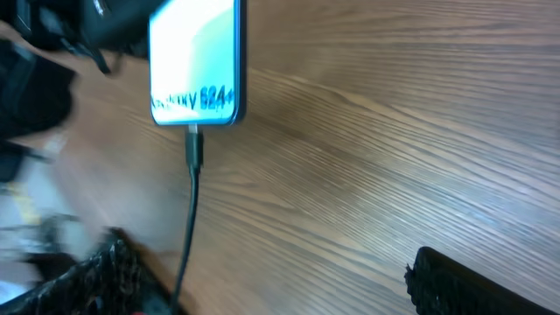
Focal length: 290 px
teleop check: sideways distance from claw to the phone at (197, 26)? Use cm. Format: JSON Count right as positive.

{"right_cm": -4.2}

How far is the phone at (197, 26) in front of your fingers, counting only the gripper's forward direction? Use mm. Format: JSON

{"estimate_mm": 90}

